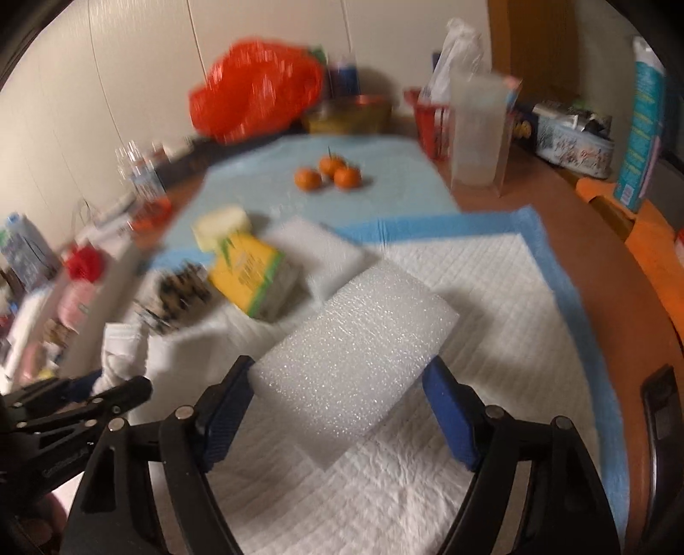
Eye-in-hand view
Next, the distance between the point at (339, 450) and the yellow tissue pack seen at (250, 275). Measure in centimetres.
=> 13.5 centimetres
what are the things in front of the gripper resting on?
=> a quilted pad on a table
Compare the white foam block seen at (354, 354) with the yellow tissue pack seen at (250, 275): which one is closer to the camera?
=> the white foam block
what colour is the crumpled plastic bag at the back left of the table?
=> The bag is bright red.
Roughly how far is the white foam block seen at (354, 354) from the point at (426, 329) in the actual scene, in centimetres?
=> 3.4 centimetres
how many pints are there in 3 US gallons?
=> There are 24 US pints in 3 US gallons.
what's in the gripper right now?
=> a white foam block
